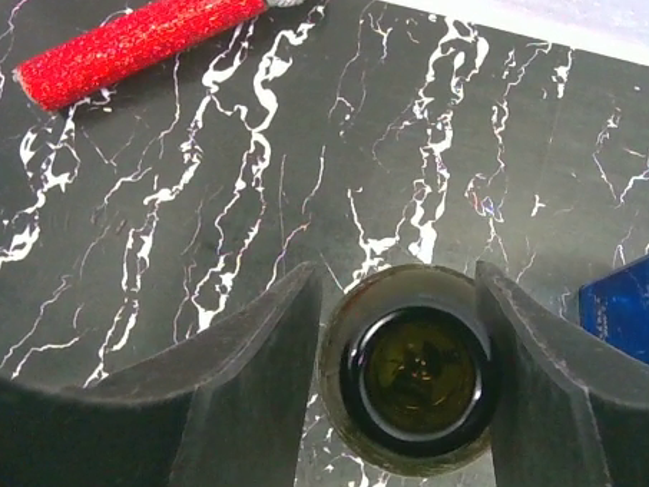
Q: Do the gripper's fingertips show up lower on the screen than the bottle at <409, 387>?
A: no
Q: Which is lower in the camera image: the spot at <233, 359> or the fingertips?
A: the spot at <233, 359>
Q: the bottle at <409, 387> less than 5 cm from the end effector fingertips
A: yes
